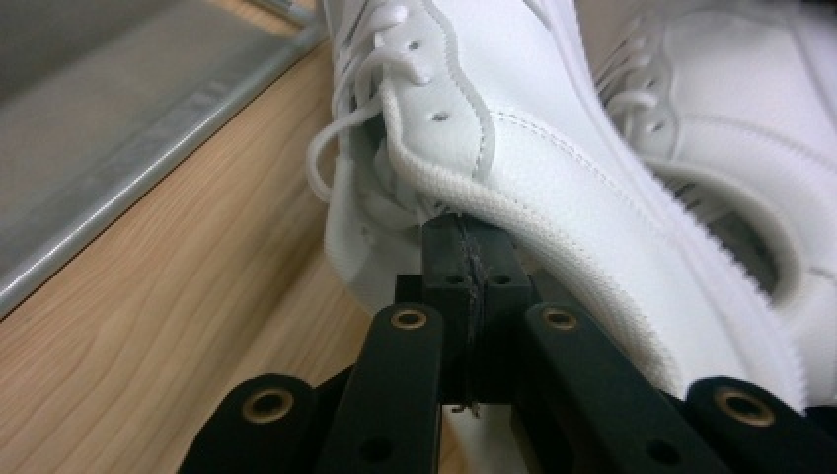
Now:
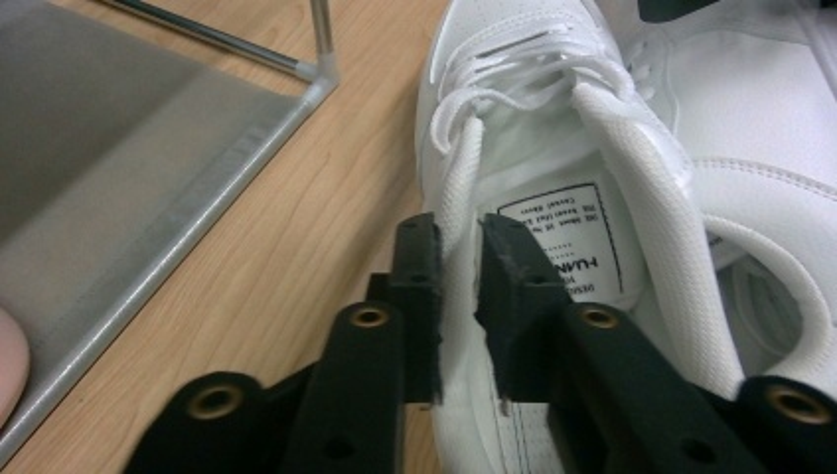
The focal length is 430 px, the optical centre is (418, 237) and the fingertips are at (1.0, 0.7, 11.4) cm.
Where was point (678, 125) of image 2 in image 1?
[676, 86]
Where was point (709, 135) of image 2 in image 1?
[705, 98]
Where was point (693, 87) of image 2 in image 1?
[690, 57]
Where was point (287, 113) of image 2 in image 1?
[278, 51]
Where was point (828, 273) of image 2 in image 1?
[804, 226]
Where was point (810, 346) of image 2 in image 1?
[786, 290]
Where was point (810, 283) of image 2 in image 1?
[789, 234]
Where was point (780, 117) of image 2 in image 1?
[767, 87]
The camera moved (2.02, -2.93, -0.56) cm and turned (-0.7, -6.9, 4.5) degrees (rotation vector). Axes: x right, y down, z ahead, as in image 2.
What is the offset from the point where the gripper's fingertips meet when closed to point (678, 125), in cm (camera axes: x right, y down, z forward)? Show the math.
Same point in image 1: (676, 86)
Lens distortion: small
Corrected for the turn = (676, 86) rotated by (0.7, 6.9, -4.5) degrees = (739, 43)
Shift in y = 43 - 125 = -82 px
Pixels from centre = 43 - 237 = -194 px
Depth = (focal length × move down - pixels from centre × move ahead) / shift = (430 × (-2.93) - (-194) × (-0.56)) / (-82) = (-1259.9 - 108.64) / (-82) = -1368.54 / (-82) = 16.7 cm
Right of the camera = (x - centre x) × depth / focal length = (678 - 418) × 16.7 / 430 = 10.1 cm
Down from the camera = (y - centre y) × depth / focal length = (125 - 237) × 16.7 / 430 = -4.3 cm
From the fingertips = (right, down, depth) - fingertips = (10.1, -4.3, 16.7) - (1.0, 0.7, 11.4) = (9.1, -5.0, 5.3) cm
Between the fingers? no
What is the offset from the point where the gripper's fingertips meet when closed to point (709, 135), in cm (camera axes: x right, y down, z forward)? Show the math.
Same point in image 1: (705, 98)
Lens distortion: small
Corrected for the turn = (705, 98) rotated by (0.7, 6.9, -4.5) degrees = (775, 52)
Shift in y = 52 - 135 = -83 px
Pixels from centre = 52 - 237 = -185 px
Depth = (focal length × move down - pixels from centre × move ahead) / shift = (430 × (-2.93) - (-185) × (-0.56)) / (-83) = (-1259.9 - 103.6) / (-83) = -1363.5 / (-83) = 16.4 cm
Right of the camera = (x - centre x) × depth / focal length = (709 - 418) × 16.4 / 430 = 11.1 cm
Down from the camera = (y - centre y) × depth / focal length = (135 - 237) × 16.4 / 430 = -3.9 cm
From the fingertips = (right, down, depth) - fingertips = (11.1, -3.9, 16.4) - (1.0, 0.7, 11.4) = (10.1, -4.6, 5.0) cm
Between the fingers? no
